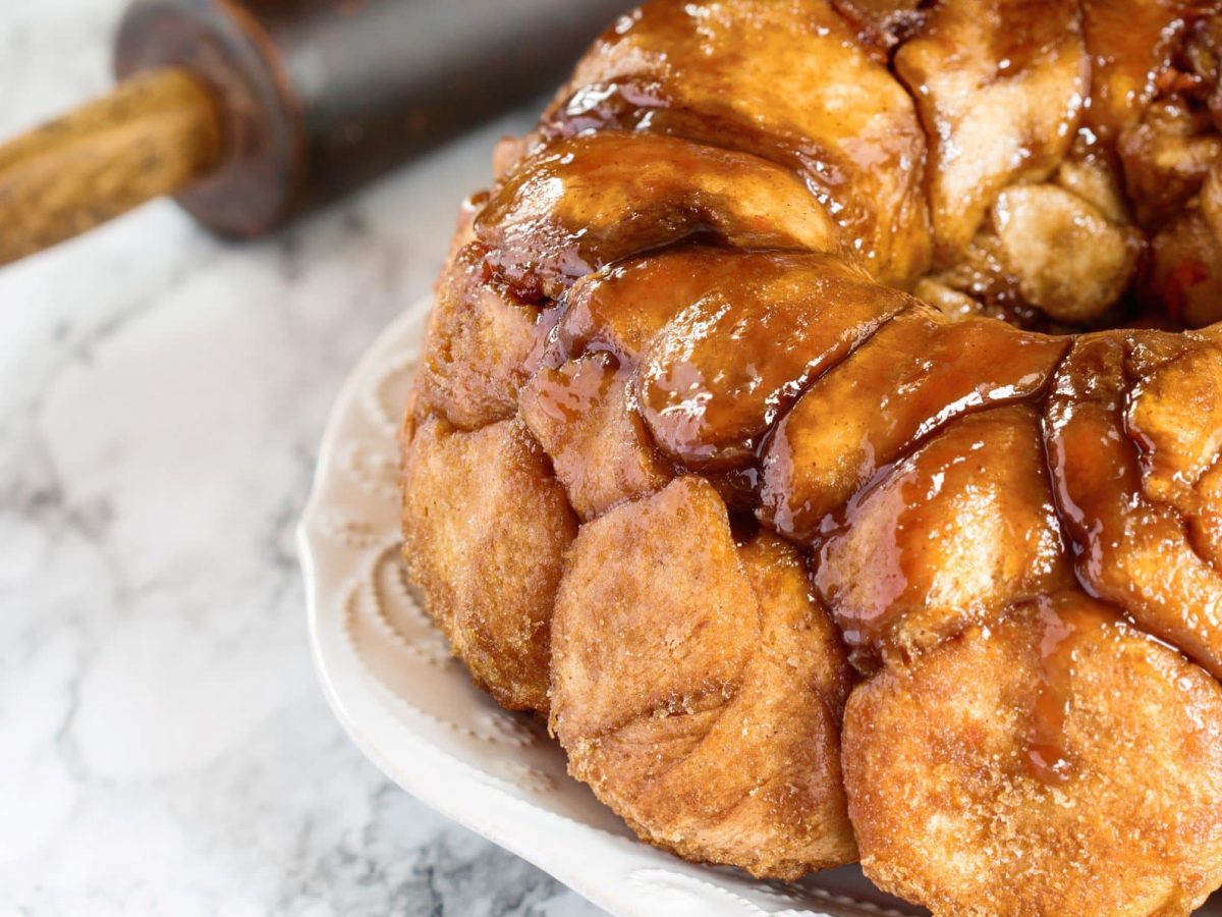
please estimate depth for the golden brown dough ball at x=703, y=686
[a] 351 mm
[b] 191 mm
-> [a]
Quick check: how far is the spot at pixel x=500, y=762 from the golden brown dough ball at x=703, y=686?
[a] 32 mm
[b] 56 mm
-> [b]
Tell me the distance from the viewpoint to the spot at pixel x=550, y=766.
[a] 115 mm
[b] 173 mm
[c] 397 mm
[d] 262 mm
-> [c]
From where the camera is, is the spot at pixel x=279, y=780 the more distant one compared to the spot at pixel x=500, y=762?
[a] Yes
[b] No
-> [a]
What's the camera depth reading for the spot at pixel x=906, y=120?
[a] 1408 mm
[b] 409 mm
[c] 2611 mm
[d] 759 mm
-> [b]
